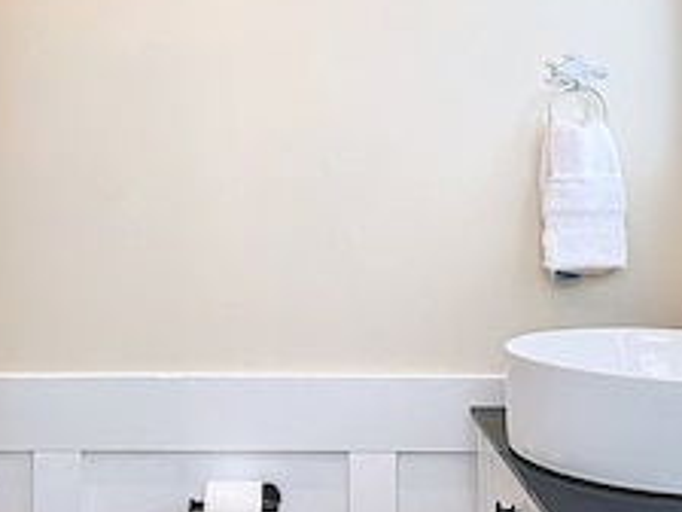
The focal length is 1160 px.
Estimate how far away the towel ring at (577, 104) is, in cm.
228.7
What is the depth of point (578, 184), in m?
2.193
